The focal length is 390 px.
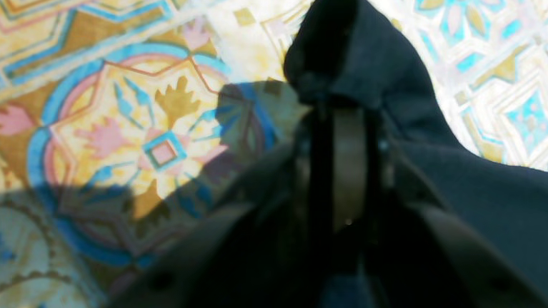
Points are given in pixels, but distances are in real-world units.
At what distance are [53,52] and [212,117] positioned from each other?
0.06 metres

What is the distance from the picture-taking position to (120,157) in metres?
0.16

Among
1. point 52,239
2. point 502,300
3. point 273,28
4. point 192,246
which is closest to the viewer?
point 502,300

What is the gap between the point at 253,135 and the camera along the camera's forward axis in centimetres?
17.1

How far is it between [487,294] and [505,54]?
194 millimetres

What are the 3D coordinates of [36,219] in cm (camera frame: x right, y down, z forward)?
(-8.2, 2.3, 15.2)

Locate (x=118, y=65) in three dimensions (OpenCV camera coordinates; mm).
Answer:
(-59, -34, 164)

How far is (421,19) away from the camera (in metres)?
0.20

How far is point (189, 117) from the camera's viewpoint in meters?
0.17

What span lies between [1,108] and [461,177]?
0.613ft

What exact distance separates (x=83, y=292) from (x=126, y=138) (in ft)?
0.19

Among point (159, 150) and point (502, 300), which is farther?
point (159, 150)

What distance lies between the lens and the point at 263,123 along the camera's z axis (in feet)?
0.56

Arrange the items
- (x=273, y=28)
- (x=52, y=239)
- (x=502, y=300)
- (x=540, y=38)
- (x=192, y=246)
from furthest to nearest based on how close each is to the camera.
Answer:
(x=540, y=38)
(x=273, y=28)
(x=52, y=239)
(x=192, y=246)
(x=502, y=300)

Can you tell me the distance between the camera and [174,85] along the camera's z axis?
0.17 metres

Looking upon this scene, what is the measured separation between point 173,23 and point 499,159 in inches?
6.66

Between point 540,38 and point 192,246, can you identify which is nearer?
point 192,246

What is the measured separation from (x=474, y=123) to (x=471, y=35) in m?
0.05

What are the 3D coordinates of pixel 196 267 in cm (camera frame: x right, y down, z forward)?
(-1.3, 2.0, 7.2)

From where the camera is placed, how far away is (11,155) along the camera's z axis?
153 millimetres

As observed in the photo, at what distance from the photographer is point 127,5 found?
16.8 centimetres

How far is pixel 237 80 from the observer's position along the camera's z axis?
173 millimetres

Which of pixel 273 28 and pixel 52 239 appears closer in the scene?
pixel 52 239
